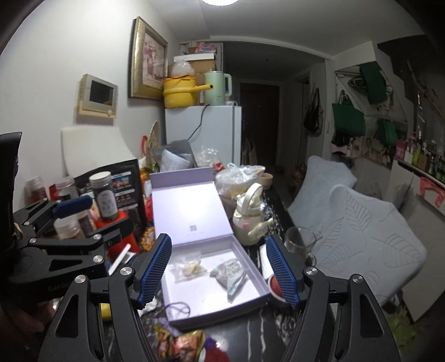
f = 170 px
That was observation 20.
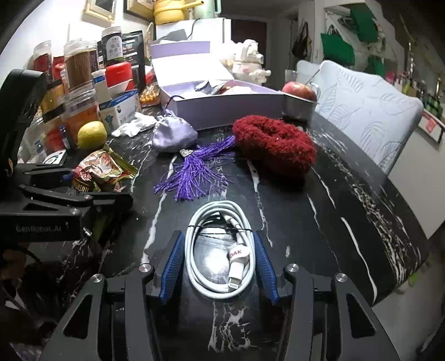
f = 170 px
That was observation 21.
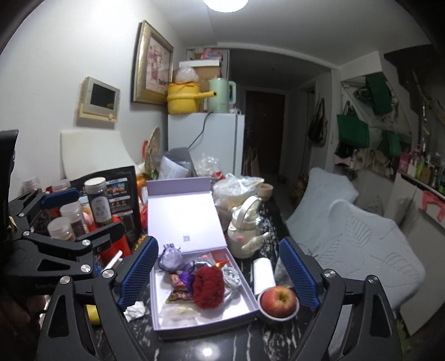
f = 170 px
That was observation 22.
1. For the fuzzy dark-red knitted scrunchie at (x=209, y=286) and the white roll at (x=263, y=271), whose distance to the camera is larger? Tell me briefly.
The white roll is the more distant one.
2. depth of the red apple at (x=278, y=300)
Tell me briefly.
Somewhere near 0.280 m.
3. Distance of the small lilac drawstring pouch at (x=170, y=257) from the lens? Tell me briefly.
The depth is 0.390 m.
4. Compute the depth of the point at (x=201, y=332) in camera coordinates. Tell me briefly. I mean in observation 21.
Close to 0.077 m.
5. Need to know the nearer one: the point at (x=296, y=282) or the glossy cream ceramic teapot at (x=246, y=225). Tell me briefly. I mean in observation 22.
The point at (x=296, y=282) is nearer.
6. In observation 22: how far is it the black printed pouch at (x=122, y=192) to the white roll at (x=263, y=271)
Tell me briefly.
It comes to 0.468 m.
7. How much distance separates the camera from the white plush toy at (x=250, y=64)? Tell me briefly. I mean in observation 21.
The depth is 0.408 m.
